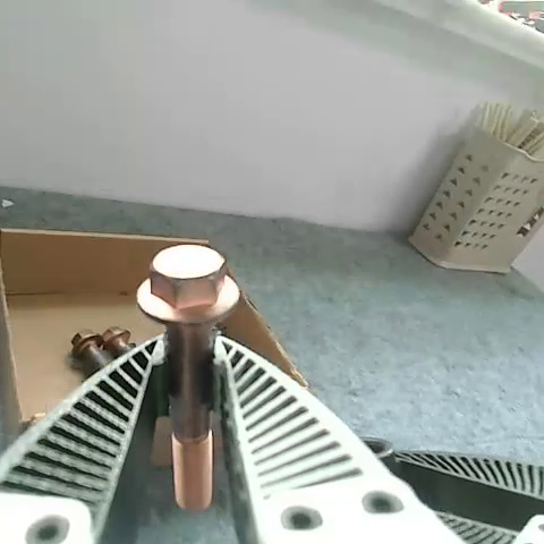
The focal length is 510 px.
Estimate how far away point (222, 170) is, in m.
0.524
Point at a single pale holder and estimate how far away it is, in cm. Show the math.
Pixel: (486, 193)
Edge pixels: (457, 267), (523, 152)
Size in pixels = sqrt((523 - 457)^2 + (267 - 152)^2) = 133 px
True size: about 15.3 cm
Distance from the camera = focal length * true size / size in pixels = 510 * 15.3 / 133 = 58.7 cm
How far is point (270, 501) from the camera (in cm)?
7.7
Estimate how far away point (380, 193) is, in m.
0.619
